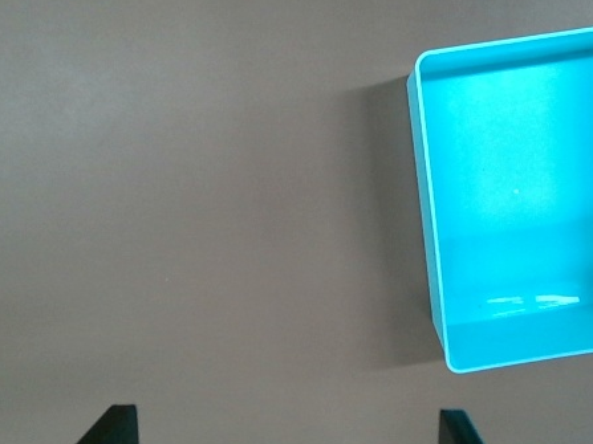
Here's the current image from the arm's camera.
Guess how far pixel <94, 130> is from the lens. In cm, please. 58.7 centimetres
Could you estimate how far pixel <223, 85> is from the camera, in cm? 57.4 centimetres
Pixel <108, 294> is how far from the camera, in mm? 618 millimetres
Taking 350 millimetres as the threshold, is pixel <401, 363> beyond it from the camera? yes
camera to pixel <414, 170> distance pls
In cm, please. 58.3 centimetres
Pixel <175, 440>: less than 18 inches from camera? no
